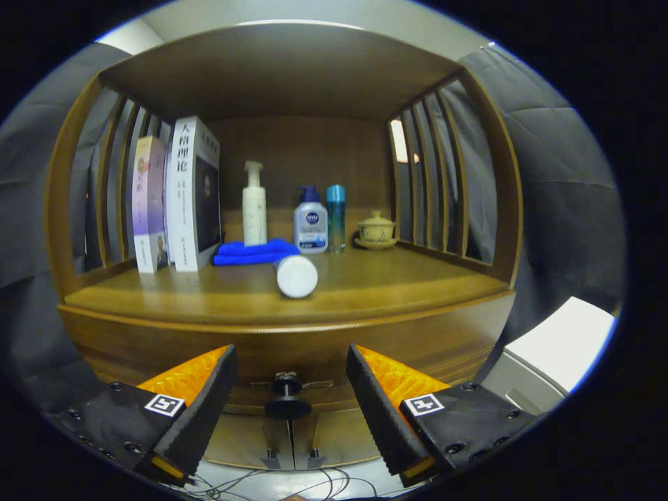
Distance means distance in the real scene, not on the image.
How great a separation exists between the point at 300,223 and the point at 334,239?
0.072 metres

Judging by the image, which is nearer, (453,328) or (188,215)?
(453,328)

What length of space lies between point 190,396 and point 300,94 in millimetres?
513

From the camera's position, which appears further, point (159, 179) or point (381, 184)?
point (381, 184)

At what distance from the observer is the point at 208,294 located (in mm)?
195

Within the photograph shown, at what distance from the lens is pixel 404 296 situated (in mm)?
211

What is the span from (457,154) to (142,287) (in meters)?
0.491

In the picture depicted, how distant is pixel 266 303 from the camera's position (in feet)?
0.613

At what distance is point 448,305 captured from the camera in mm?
198

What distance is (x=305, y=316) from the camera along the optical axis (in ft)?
0.551

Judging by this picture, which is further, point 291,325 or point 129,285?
point 129,285

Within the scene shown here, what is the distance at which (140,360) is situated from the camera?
0.129 metres

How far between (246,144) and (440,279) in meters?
0.486

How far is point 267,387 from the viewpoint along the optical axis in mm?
156

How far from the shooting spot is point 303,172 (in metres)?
0.478

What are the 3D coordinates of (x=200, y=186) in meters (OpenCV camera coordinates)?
(-0.200, -0.116, 0.295)

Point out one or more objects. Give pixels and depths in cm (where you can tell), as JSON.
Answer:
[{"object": "blue-capped bottle", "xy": [310, 221], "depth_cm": 39.0}, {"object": "folded blue cloth", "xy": [252, 252], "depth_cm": 32.5}, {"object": "white cylinder", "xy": [296, 275], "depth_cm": 19.2}, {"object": "white pump bottle", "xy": [253, 206], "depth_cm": 37.3}, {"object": "saucer", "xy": [376, 245], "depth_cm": 43.6}, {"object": "white box", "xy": [555, 347]}]

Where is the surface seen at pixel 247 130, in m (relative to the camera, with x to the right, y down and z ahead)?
(-0.186, -0.326, 0.433)
